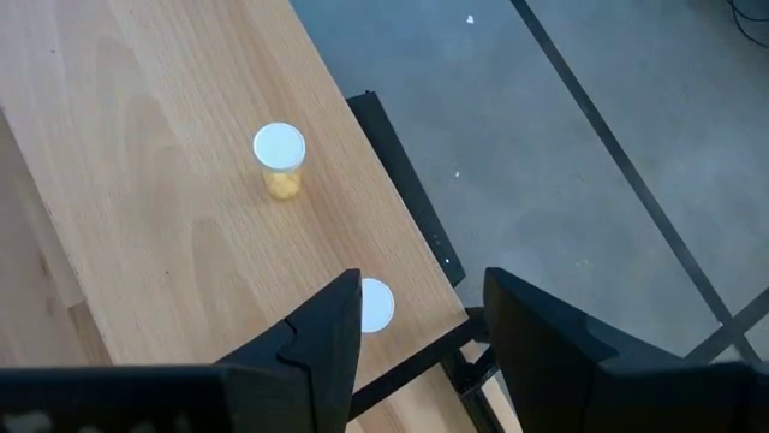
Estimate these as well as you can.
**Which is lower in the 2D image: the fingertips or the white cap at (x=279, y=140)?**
The fingertips.

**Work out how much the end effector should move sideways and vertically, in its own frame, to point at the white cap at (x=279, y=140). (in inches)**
2.8 inches to the left and 0.8 inches up.

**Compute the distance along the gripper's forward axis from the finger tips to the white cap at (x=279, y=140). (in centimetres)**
About 11.1 centimetres.

